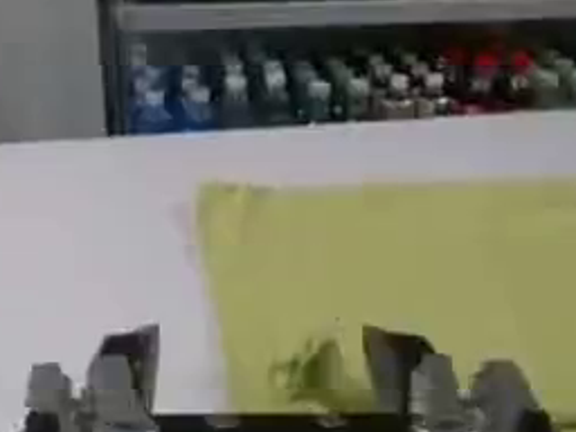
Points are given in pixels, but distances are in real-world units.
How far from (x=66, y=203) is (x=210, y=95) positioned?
2.958 feet

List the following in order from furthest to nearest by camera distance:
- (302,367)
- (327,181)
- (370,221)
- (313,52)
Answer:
1. (313,52)
2. (327,181)
3. (370,221)
4. (302,367)

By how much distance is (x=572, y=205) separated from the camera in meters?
0.439

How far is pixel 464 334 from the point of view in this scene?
0.329m

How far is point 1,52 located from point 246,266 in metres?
1.535

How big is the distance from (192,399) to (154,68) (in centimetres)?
114.2

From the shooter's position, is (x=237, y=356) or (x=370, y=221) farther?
(x=370, y=221)

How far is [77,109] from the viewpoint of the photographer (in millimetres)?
1781

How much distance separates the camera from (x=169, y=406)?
28.2cm

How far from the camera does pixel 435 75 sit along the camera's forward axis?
1361 millimetres

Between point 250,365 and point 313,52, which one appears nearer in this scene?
point 250,365

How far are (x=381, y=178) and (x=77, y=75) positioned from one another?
1430 millimetres

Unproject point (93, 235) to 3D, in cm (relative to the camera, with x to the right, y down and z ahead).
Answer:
(-10.5, 1.0, 39.1)

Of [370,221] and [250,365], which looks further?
[370,221]

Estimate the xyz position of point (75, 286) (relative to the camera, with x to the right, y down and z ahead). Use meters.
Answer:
(-0.101, 0.034, 0.348)

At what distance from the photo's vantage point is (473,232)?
0.408 m

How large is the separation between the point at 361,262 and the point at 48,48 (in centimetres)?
151.7

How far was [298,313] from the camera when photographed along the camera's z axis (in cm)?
33.6

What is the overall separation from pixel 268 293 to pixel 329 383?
0.219 ft

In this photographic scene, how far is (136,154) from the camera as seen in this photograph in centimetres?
48.7

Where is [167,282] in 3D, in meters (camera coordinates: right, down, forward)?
(-0.058, 0.031, 0.355)

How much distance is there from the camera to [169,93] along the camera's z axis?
4.290 ft

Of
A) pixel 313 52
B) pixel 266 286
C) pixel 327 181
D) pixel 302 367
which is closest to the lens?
pixel 302 367
